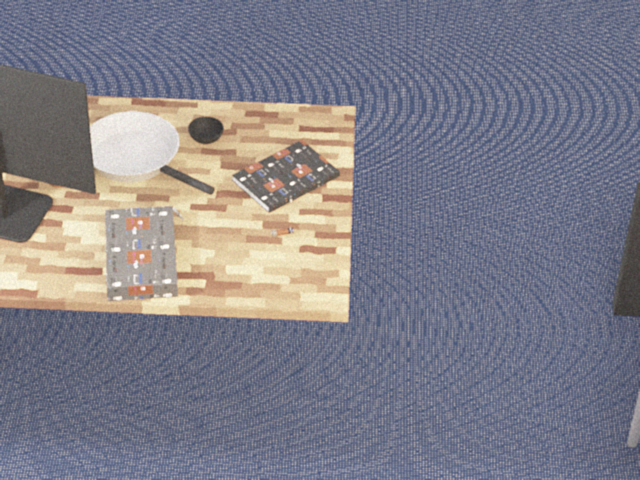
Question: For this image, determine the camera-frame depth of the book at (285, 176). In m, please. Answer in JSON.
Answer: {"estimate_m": 3.99}

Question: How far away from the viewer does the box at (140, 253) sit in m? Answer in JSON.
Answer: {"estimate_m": 3.75}

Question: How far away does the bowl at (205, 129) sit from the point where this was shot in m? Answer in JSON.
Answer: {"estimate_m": 4.13}

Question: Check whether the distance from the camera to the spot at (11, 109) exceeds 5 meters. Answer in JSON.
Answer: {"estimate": false}

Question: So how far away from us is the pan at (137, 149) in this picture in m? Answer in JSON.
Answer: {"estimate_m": 4.07}

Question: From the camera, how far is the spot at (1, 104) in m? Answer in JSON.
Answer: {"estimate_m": 3.65}

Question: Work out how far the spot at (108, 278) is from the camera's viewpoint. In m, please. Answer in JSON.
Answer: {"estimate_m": 3.69}

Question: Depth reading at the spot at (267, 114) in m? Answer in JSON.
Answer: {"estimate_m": 4.19}

